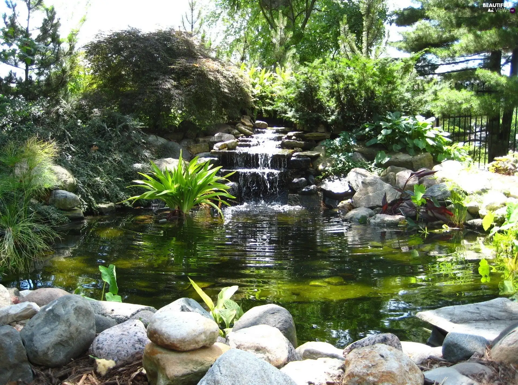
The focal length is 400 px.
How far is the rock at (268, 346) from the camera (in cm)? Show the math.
Edges: (235, 331), (300, 359)
True size ≈ 37.3 cm
Apparent size = √((300 − 235)² + (359 − 331)²) = 71 px
Depth = focal length × true size / apparent size = 400 × 37.3 / 71 = 210.1 cm
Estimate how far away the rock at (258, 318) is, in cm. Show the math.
Edges: (233, 324), (297, 341)
True size ≈ 40.5 cm
Apparent size = √((297 − 233)² + (341 − 324)²) = 66 px
Depth = focal length × true size / apparent size = 400 × 40.5 / 66 = 245.5 cm
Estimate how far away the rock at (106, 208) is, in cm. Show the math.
Edges: (97, 209), (115, 207)
True size ≈ 33.4 cm
Apparent size = √((115 − 97)² + (209 − 207)²) = 18 px
Depth = focal length × true size / apparent size = 400 × 33.4 / 18 = 742.2 cm
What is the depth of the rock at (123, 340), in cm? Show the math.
Edges: (90, 352), (145, 329)
True size ≈ 30.0 cm
Apparent size = √((145 − 90)² + (352 − 329)²) = 60 px
Depth = focal length × true size / apparent size = 400 × 30.0 / 60 = 200.0 cm
